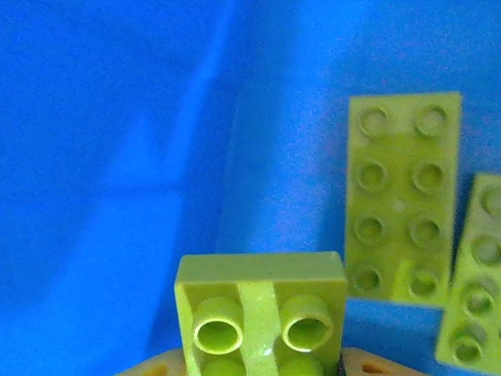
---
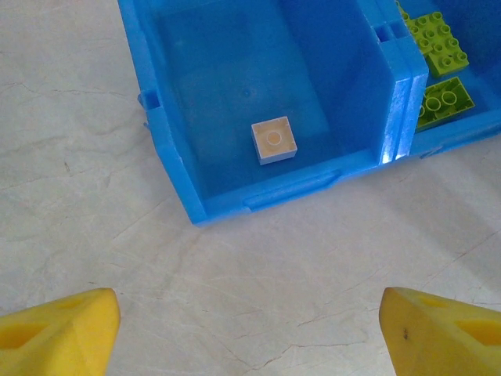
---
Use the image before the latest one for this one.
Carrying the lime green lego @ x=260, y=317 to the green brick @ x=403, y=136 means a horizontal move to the right in the frame.
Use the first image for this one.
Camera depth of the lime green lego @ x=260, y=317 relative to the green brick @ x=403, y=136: closer.
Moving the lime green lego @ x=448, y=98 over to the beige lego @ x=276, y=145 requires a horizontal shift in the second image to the left.
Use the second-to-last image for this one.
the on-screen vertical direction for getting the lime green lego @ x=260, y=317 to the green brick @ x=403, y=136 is up
